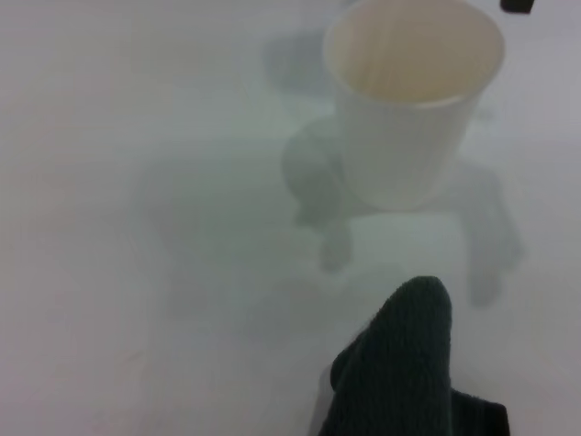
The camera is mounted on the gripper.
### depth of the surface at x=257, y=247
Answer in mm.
269 mm.

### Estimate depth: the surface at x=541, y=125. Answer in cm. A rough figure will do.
30 cm.

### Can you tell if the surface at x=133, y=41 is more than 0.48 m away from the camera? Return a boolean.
False

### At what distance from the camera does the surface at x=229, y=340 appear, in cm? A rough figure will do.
24 cm.

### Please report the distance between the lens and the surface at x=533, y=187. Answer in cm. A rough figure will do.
28 cm.

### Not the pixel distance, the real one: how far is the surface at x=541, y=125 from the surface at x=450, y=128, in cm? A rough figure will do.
11 cm.

